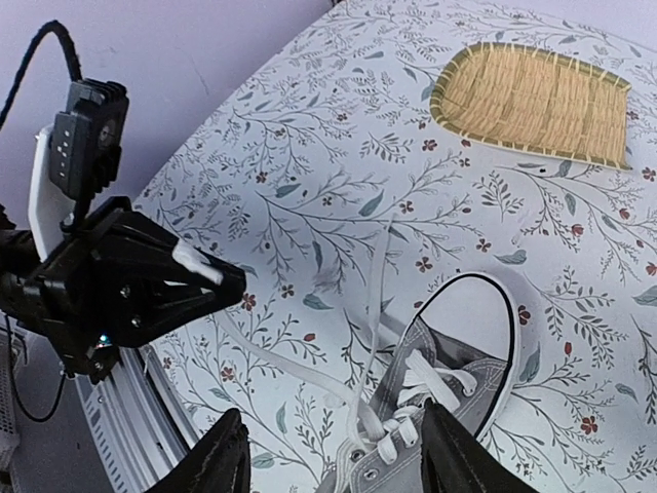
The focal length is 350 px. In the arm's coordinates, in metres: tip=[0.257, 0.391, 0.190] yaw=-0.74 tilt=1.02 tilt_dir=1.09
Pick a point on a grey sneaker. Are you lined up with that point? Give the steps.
Grey sneaker: at (462, 333)
Where the gripper would land if it went straight down: (411, 423)
Offset right in the image ~ 0.036 m
Offset up in the image ~ 0.056 m
Image right, in the arm's axes = (cos(yaw), sin(yaw)) = (cos(-0.74), sin(-0.74)) = (0.738, -0.674)
Image up, in the arm's axes = (-sin(yaw), cos(yaw)) = (0.674, 0.738)
Move = offset right * image right + offset up * image up = 0.036 * (0.738, -0.674) + 0.056 * (0.674, 0.738) = (0.064, 0.017) m
Target = tip + move = (0.257, 0.391) + (0.064, 0.017) = (0.321, 0.408) m
Distance to move = sqrt(0.064**2 + 0.017**2) = 0.066 m
Lined up (within 0.02 m)? 0.066 >= 0.02, so no
